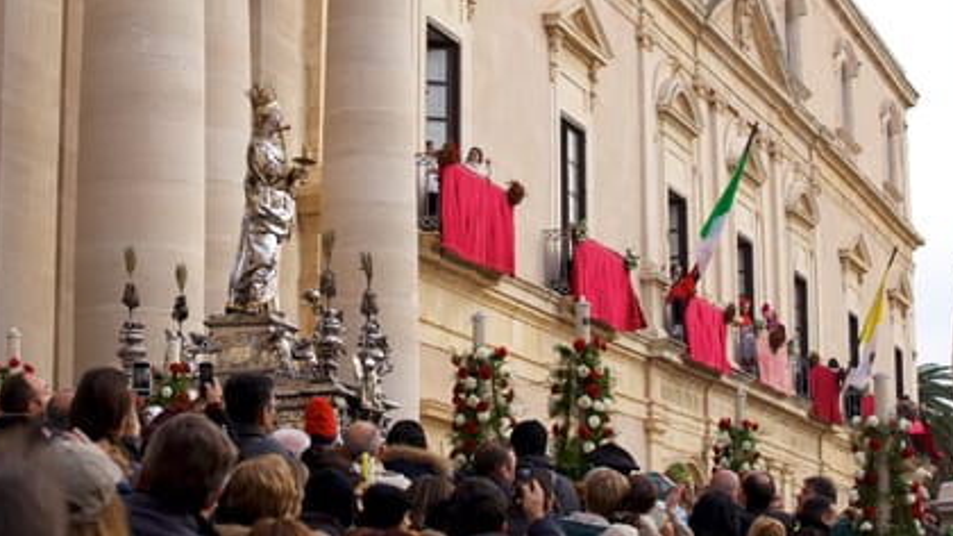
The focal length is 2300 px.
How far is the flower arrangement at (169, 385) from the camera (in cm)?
1407.0
